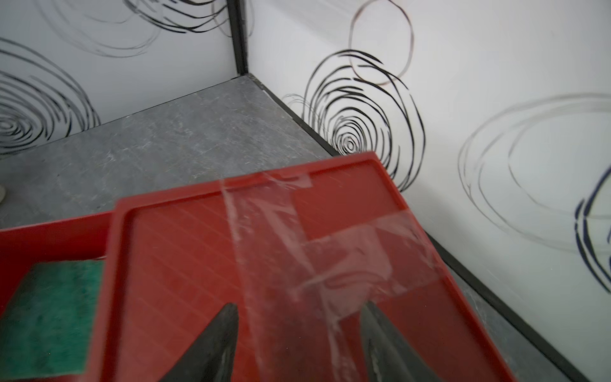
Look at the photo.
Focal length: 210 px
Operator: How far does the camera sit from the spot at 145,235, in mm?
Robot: It's about 136 mm away.
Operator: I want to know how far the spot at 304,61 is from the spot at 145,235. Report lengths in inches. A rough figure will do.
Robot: roughly 19 in
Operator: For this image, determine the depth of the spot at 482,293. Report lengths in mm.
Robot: 367 mm.
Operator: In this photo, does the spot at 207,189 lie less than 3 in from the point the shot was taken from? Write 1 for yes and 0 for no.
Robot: 0
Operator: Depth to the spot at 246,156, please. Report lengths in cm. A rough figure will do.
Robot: Depth: 47 cm.
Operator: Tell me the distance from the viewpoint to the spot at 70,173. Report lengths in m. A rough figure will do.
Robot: It's about 0.41 m away.
